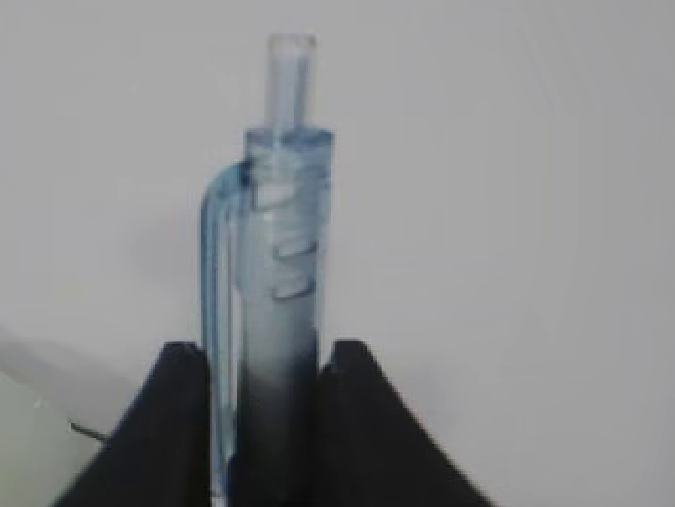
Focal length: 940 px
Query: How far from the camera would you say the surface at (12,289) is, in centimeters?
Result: about 46.5 cm
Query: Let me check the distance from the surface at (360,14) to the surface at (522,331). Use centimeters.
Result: about 24.8 cm
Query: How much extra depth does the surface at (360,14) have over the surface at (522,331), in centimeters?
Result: about 13.9 cm
